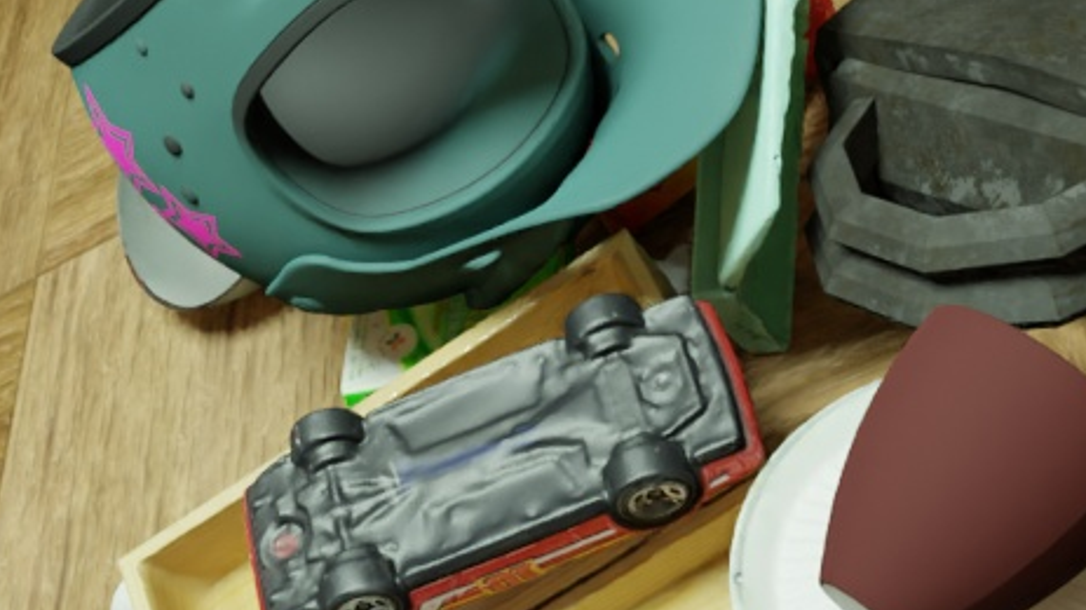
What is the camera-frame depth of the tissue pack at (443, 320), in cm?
92.3
